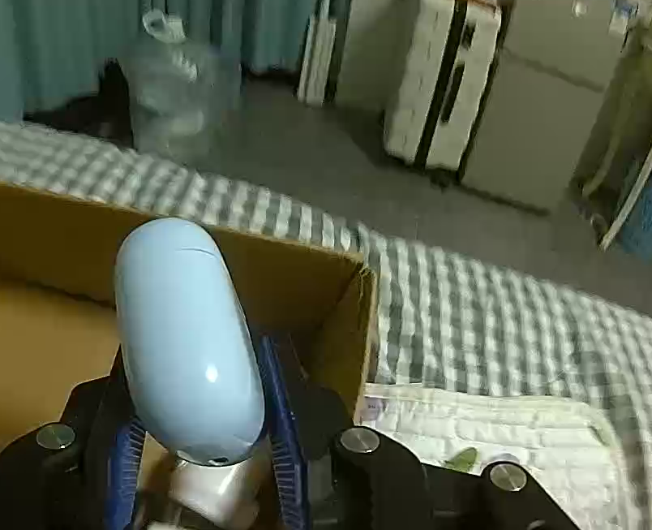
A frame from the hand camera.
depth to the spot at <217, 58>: 1.36 meters
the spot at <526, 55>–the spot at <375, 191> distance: 0.63 meters
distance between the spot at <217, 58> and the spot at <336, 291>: 1.32 meters
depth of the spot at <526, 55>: 1.28 meters
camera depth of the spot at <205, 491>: 0.20 meters
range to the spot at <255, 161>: 1.56 meters
